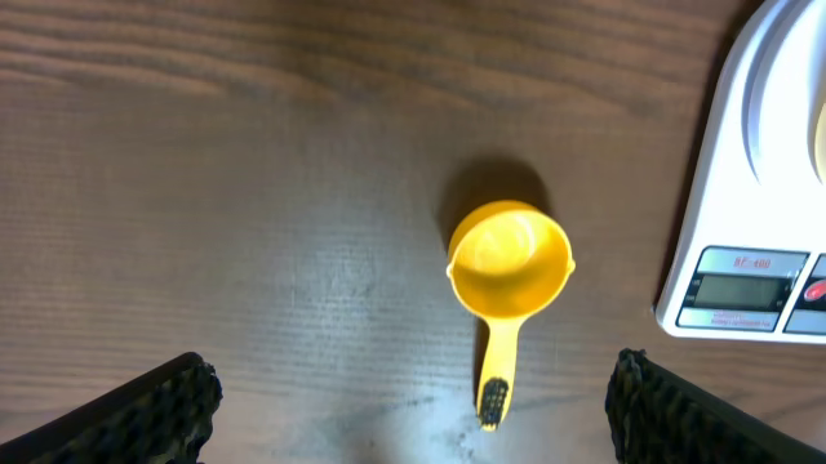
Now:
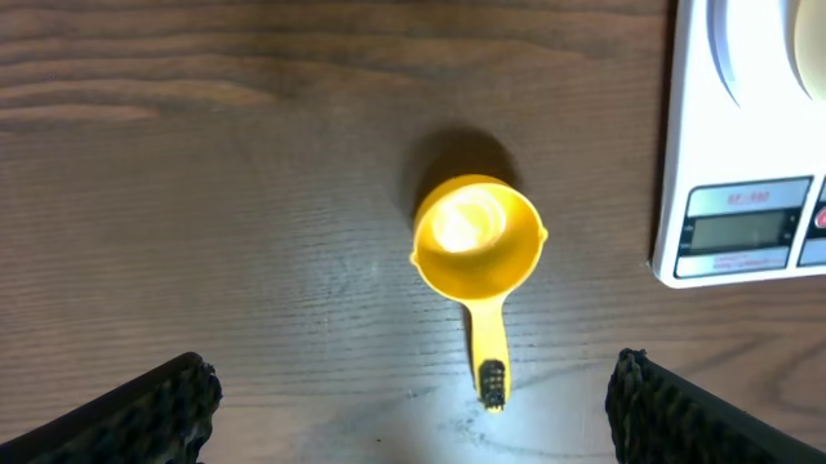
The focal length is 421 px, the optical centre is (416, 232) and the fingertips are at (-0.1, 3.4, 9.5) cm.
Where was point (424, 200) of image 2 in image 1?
[465, 218]
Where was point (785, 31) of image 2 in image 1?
[808, 122]
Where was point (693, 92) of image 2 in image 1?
[720, 159]
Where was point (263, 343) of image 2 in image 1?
[280, 331]
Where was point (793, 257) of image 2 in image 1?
[781, 323]
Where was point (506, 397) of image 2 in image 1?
[502, 417]
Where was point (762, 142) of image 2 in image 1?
[771, 215]
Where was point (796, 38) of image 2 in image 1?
[818, 129]
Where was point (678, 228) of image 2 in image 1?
[687, 281]
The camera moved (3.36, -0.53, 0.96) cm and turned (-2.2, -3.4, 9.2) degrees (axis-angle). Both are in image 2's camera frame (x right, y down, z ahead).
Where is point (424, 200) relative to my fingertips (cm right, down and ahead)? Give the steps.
Same point in image 1: (465, 218)
Lens distortion: small
Corrected for the turn = (465, 218) rotated by (2.2, 3.4, -9.2) degrees = (486, 192)
Parallax in x = 486 - 424 = 62 px
Pixels from centre = 486 - 416 = 70 px
Depth = (focal length × move right - pixels from centre × move ahead) / parallax = (421 × 3.36 - 70 × 0.96) / 62 = (1414.56 - 67.2) / 62 = 1347.36 / 62 = 21.7 cm
Right of the camera = (x - centre x) × depth / focal length = (424 - 416) × 21.7 / 421 = 0.4 cm
Down from the camera = (y - centre y) × depth / focal length = (200 - 232) × 21.7 / 421 = -1.6 cm
From the fingertips = (right, down, depth) - fingertips = (0.4, -1.6, 21.7) - (-0.1, 3.4, 9.5) = (0.5, -5.0, 12.2) cm
Would the fingertips close on that exact spot? no
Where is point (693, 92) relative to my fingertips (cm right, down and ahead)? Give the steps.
Same point in image 1: (720, 159)
Lens distortion: small
Corrected for the turn = (720, 159) rotated by (2.2, 3.4, -9.2) degrees = (745, 86)
Parallax in x = 745 - 693 = 52 px
Pixels from centre = 745 - 416 = 329 px
Depth = (focal length × move right - pixels from centre × move ahead) / parallax = (421 × 3.36 - 329 × 0.96) / 52 = (1414.56 - 315.84) / 52 = 1098.72 / 52 = 21.1 cm
Right of the camera ≈ 14.1 cm
Down from the camera ≈ -7.1 cm
From the fingertips = (right, down, depth) - fingertips = (14.1, -7.1, 21.1) - (-0.1, 3.4, 9.5) = (14.2, -10.5, 11.6) cm
Would the fingertips close on that exact spot? no
